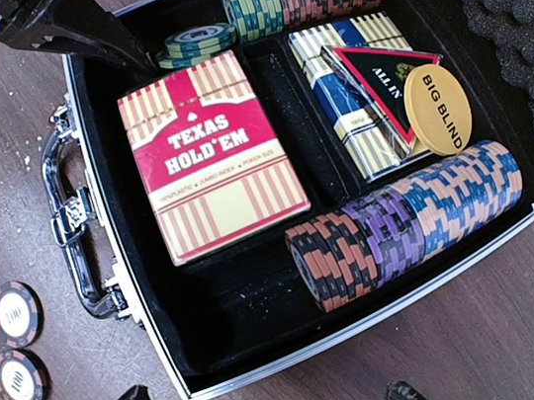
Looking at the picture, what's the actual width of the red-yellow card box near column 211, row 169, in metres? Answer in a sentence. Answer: A gripper closing on the red-yellow card box near column 211, row 169 needs an opening of about 0.06 m.
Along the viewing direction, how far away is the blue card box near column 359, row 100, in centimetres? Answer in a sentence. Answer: The estimated depth of the blue card box near column 359, row 100 from the camera is 15 cm.
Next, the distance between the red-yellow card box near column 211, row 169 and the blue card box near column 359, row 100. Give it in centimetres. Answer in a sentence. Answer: The distance from the red-yellow card box near column 211, row 169 to the blue card box near column 359, row 100 is 8 cm.
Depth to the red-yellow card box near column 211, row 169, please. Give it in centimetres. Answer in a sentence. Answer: The range from the camera to the red-yellow card box near column 211, row 169 is 15 cm.
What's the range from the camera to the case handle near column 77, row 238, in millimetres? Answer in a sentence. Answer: From the viewpoint of this photo, the case handle near column 77, row 238 is 150 mm away.
